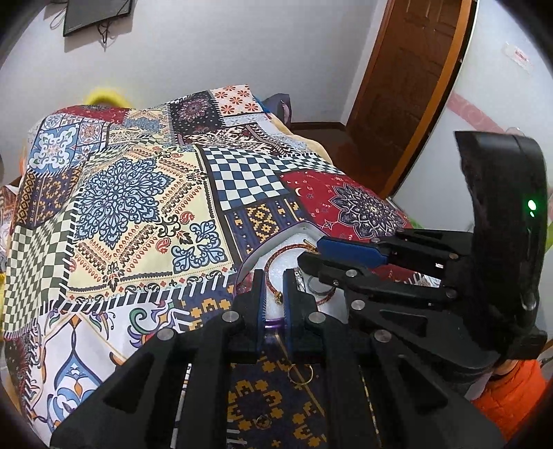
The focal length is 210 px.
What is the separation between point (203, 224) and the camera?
0.208 m

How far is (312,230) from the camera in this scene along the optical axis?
18.9cm

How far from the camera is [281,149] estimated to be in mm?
417

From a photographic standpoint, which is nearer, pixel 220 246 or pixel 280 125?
pixel 220 246

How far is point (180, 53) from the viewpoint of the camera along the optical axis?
2.688 ft

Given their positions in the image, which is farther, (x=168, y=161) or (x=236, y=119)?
(x=236, y=119)

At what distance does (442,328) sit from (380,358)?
0.037 metres

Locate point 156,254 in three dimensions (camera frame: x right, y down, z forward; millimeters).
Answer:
(-108, 29, 168)

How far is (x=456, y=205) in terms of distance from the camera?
30.90 inches

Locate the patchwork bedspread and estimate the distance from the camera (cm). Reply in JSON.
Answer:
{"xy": [138, 193], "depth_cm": 19.6}

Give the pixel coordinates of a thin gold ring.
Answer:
[300,373]

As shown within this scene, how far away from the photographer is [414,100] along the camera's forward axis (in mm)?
1216

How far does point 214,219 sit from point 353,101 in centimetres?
210.2

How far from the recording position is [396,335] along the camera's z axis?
67 millimetres

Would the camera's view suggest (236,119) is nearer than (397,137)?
Yes

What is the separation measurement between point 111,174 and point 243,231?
0.190 m

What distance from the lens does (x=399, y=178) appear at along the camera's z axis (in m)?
1.039

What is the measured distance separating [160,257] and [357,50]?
6.980 feet

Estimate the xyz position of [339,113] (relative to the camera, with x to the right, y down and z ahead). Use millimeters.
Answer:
(638, -1109, 1897)
